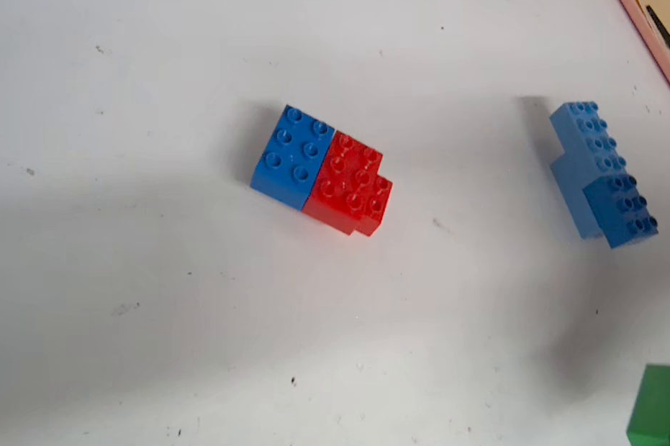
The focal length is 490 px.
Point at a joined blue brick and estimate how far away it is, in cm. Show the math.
Position in the image: (296, 149)
Edge pixels: (274, 197), (313, 117)
Size in pixels = sqrt((313 - 274)^2 + (197 - 117)^2) = 89 px
True size: about 5.2 cm
Depth = focal length * true size / size in pixels = 490 * 5.2 / 89 = 28.6 cm
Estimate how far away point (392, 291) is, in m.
0.30
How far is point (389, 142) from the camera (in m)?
0.35
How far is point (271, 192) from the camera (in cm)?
29.2
